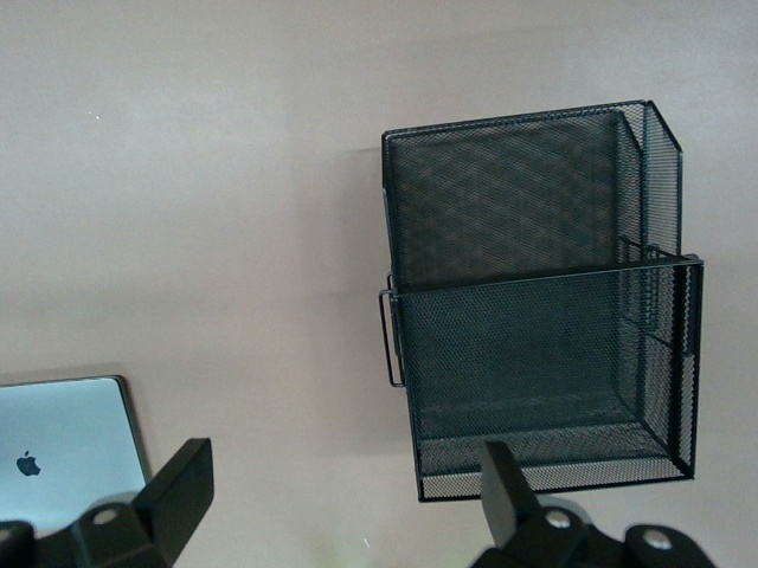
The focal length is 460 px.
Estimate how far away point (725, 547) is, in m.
0.587
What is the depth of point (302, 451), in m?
0.587
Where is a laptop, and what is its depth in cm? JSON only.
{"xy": [69, 444], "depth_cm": 59.0}
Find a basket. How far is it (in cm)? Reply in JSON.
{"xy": [540, 298], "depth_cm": 52.1}
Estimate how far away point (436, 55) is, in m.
0.471
